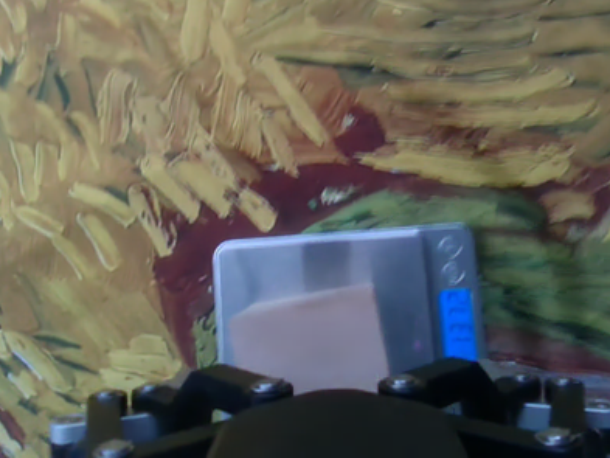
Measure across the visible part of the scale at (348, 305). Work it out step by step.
Actual span ≈ 12.5 cm
Edge pixels: (218, 320), (478, 301)
Span in the image = sqrt((478 - 218)^2 + (320 - 301)^2) = 261 px
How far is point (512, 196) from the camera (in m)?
0.348
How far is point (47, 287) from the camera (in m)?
0.349
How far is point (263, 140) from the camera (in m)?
0.356
